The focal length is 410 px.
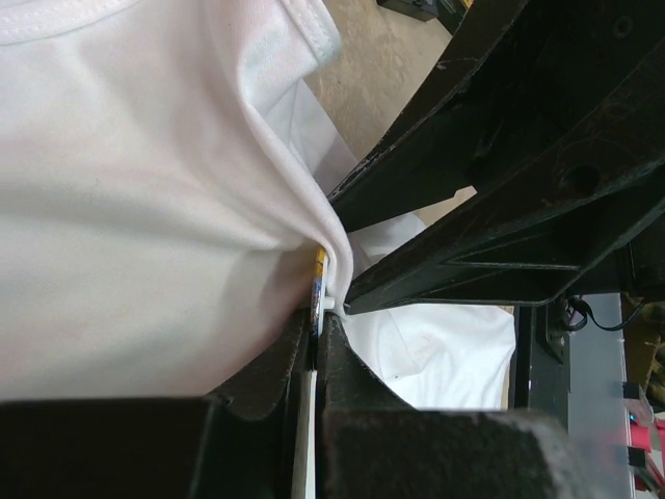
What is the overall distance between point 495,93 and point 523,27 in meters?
0.020

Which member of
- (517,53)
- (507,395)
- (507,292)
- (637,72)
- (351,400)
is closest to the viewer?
(351,400)

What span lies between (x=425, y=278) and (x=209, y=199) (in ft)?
0.238

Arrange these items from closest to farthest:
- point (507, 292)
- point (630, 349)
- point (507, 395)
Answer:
point (507, 292) < point (507, 395) < point (630, 349)

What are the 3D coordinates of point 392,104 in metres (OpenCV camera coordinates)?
(0.031, -0.086, 0.234)

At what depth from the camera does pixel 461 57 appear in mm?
125

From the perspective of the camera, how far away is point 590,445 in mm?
480

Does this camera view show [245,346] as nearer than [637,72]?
No

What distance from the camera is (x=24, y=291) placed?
8.9 centimetres

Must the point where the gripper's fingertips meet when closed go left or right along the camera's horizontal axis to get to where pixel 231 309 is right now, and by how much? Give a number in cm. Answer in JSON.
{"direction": "left", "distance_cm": 2.7}

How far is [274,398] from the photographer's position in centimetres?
7.2

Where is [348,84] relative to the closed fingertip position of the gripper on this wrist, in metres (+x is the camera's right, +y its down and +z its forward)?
(0.013, -0.109, 0.054)

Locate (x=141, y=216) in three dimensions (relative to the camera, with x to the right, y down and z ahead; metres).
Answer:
(-0.054, -0.010, 0.109)

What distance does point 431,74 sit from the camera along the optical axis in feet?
0.431

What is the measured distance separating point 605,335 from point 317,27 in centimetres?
72.4

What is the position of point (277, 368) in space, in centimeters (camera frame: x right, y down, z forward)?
(-1.4, 2.6, 9.0)

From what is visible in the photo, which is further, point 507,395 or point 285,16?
point 507,395

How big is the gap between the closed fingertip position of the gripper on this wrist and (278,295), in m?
0.017

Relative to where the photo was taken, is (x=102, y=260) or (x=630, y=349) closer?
(x=102, y=260)

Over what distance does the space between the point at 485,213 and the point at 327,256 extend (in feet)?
0.165

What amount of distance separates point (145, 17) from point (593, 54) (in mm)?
129

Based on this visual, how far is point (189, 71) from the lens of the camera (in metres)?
0.122

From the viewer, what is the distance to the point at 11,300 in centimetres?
8.7

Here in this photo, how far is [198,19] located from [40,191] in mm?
69

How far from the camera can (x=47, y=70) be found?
0.318 feet

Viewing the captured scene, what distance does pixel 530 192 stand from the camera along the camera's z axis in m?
0.105

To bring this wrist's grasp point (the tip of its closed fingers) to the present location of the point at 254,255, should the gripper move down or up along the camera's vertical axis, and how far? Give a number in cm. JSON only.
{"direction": "up", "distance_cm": 2.4}
